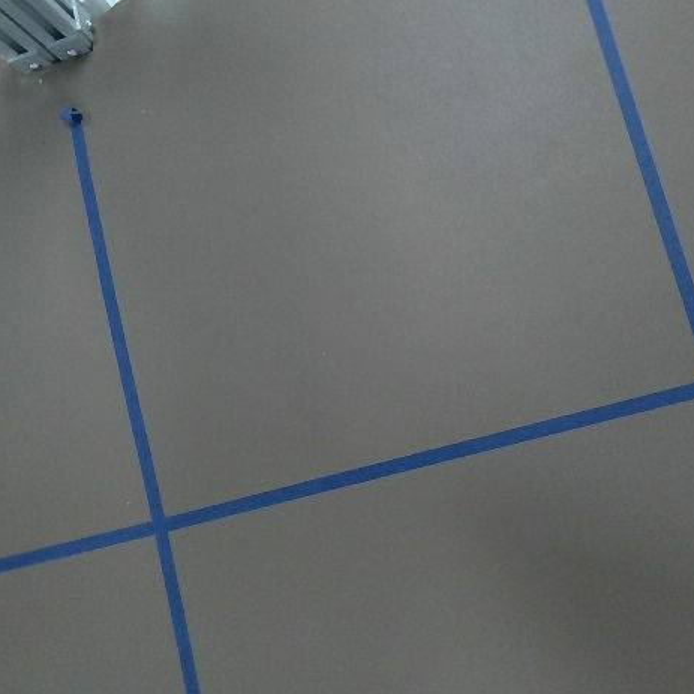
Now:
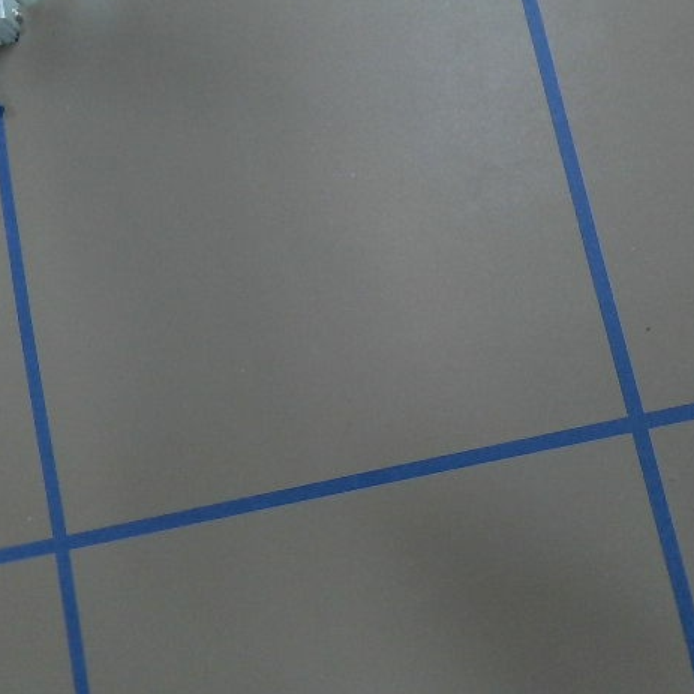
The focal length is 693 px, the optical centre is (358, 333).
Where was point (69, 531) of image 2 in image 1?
[167, 513]
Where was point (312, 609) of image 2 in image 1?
[404, 579]
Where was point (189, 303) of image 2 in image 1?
[269, 291]
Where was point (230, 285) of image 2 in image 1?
[307, 271]
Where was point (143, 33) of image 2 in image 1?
[210, 35]
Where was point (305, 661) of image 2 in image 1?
[400, 629]
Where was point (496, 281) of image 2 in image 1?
[569, 253]
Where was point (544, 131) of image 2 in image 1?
[609, 103]
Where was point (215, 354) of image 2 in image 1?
[296, 338]
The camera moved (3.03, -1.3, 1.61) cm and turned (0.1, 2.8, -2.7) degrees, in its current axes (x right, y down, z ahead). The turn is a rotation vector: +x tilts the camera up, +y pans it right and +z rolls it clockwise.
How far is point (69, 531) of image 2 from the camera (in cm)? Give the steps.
Same point in image 1: (167, 513)
Lens distortion: small
With the camera's turn undone = (167, 513) rotated by (-0.1, -2.8, 2.7) degrees = (121, 507)
Shift in x = 121 - 69 = 52 px
Pixels from centre = 121 - 358 = -237 px
Depth = (focal length * move right - pixels from centre * move ahead) / shift = (693 * 3.03 - (-237) * 1.61) / 52 = (2099.79 - (-381.57)) / 52 = 2481.36 / 52 = 47.7 cm
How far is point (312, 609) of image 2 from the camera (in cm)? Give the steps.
Same point in image 1: (404, 579)
Lens distortion: small
With the camera's turn undone = (404, 579) rotated by (-0.1, -2.8, 2.7) degrees = (358, 581)
Shift in x = 358 - 312 = 46 px
Pixels from centre = 358 - 358 = 0 px
Depth = (focal length * move right - pixels from centre * move ahead) / shift = (693 * 3.03 - 0 * 1.61) / 46 = (2099.79 - 0) / 46 = 2099.79 / 46 = 45.6 cm
